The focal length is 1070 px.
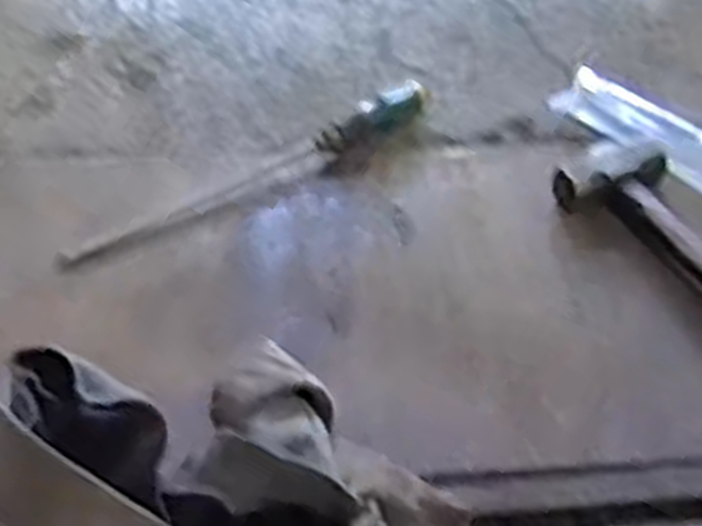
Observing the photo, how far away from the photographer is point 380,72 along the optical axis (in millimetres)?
1103

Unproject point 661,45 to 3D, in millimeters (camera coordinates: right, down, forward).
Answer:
(327, -229, 1132)

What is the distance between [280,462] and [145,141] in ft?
1.556

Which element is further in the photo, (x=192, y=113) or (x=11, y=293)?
(x=192, y=113)

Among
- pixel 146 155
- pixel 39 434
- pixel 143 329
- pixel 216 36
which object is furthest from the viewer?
pixel 216 36

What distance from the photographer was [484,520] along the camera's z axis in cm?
77.7

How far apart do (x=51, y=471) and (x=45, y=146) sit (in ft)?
1.672

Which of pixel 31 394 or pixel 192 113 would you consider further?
pixel 192 113

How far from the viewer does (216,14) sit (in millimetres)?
1168

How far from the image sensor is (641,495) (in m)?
0.777

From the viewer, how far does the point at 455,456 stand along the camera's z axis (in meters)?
0.798

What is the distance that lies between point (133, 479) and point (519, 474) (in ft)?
0.981

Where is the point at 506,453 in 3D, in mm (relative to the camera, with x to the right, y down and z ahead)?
(117, 144, 801)

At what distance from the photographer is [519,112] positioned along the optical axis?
1.061 meters

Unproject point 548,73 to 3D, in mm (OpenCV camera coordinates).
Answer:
(202, -194, 1100)

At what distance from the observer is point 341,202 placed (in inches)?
38.30

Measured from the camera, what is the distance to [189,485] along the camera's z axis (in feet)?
2.115

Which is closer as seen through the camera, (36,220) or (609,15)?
(36,220)

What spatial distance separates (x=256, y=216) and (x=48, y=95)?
271 mm

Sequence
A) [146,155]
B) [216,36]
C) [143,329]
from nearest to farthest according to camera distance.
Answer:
[143,329] < [146,155] < [216,36]

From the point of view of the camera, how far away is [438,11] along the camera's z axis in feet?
3.826

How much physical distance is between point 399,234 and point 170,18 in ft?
1.295

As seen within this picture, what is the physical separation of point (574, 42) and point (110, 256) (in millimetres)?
536
